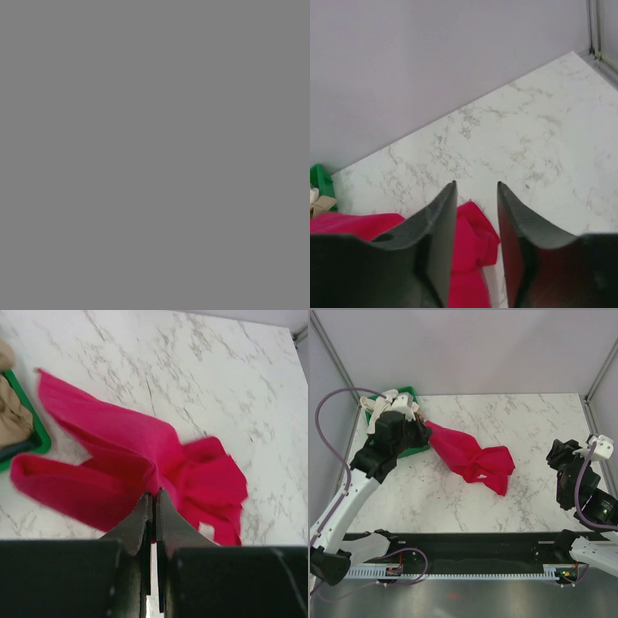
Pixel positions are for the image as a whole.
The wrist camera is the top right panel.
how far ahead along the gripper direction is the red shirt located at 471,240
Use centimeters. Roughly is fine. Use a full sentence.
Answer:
The forward offset of the red shirt located at 471,240 from the gripper's fingertips along the tool axis is 10 centimeters.
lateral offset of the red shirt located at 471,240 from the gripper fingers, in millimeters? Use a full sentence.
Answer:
I need to move sideways to line up with the red shirt located at 471,240, and the move is 12 millimeters left.
